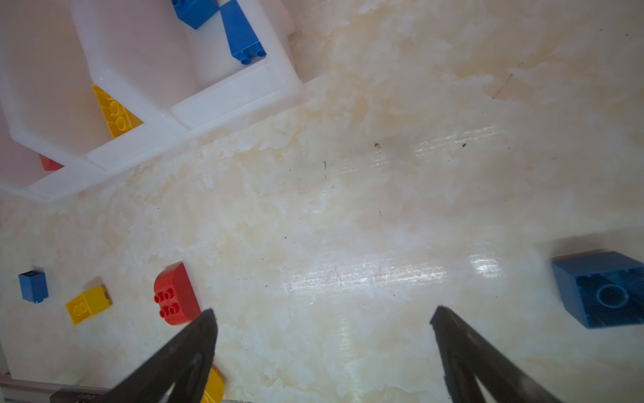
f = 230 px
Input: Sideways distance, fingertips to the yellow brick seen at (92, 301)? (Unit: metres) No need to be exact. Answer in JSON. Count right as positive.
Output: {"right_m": -0.30}
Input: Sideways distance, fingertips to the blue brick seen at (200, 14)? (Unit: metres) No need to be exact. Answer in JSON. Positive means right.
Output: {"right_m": -0.11}
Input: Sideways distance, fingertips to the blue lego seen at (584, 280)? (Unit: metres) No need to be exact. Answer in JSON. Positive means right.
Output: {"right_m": 0.15}
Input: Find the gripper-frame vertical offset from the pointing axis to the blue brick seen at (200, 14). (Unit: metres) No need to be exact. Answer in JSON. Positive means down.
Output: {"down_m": -0.13}
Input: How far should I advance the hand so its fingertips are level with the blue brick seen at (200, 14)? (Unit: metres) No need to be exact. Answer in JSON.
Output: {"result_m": 0.19}
